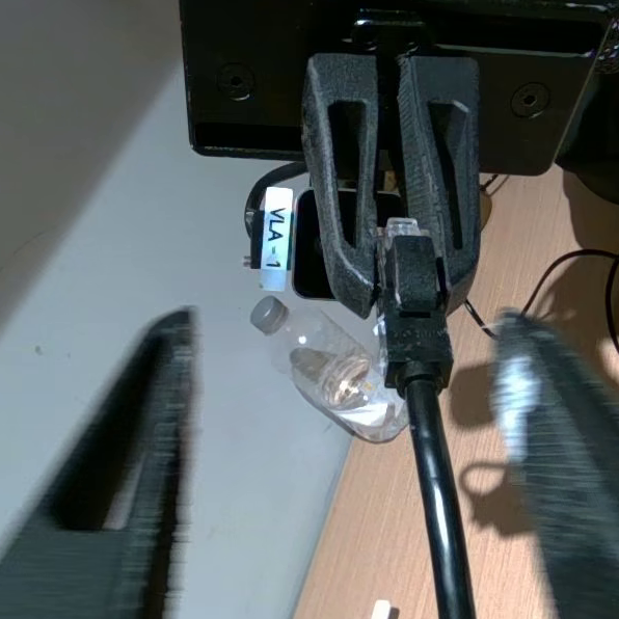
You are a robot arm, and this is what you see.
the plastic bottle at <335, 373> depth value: 63.1 cm
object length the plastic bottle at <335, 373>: 18.8 cm
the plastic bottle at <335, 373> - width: 7.3 cm
